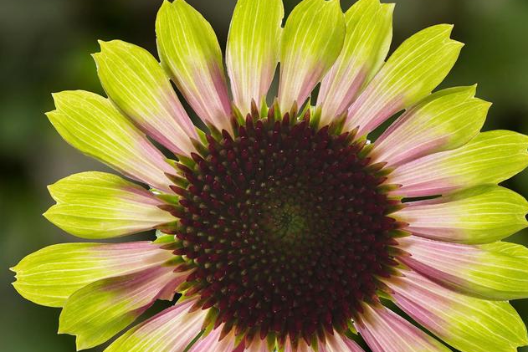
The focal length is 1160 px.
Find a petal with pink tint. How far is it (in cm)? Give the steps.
Position in the image: (81, 267)
Endpoints: (14, 283), (170, 252)
Apparent size = sqrt((170 - 14)^2 + (283 - 252)^2) = 159 px
Actual size: about 2.9 cm
Depth = focal length * actual size / apparent size = 1160 * 2.9 / 159 = 21.2 cm
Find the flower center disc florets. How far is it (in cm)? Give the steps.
Position in the image: (284, 227)
Endpoints: (243, 124), (325, 329)
Apparent size = sqrt((325 - 243)^2 + (329 - 124)^2) = 221 px
Actual size: about 4.1 cm
Depth = focal length * actual size / apparent size = 1160 * 4.1 / 221 = 21.5 cm
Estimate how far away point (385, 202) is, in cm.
21.8
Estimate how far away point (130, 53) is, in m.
0.205
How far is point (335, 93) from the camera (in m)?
0.215
